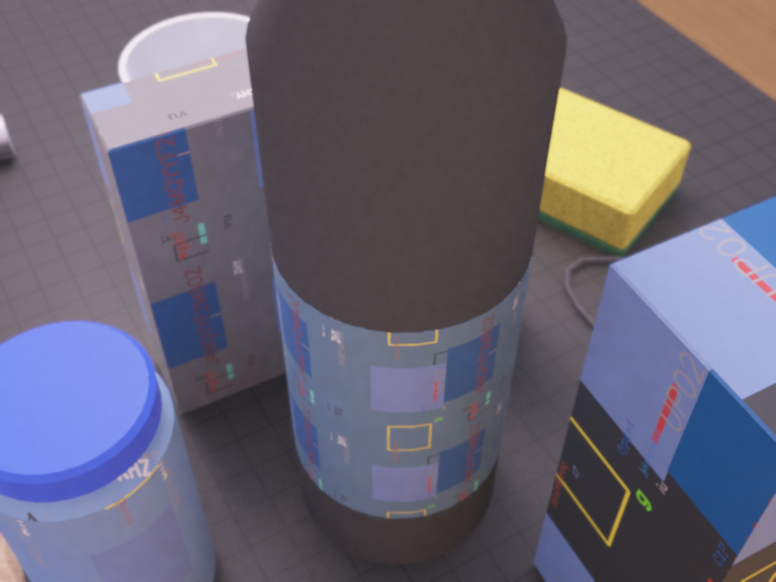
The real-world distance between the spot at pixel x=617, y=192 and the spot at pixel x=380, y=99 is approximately 31 cm.
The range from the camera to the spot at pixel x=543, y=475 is 43 cm.
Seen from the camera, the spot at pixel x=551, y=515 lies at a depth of 37 cm.
